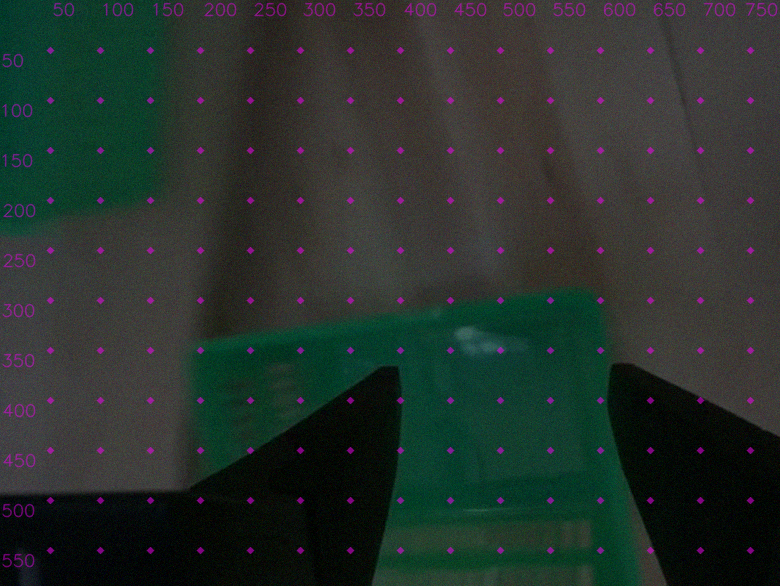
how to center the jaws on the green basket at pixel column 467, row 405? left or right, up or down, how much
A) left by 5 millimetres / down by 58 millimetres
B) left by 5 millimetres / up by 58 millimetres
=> A) left by 5 millimetres / down by 58 millimetres
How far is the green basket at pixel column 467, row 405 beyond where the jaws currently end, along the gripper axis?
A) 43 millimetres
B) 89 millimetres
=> B) 89 millimetres
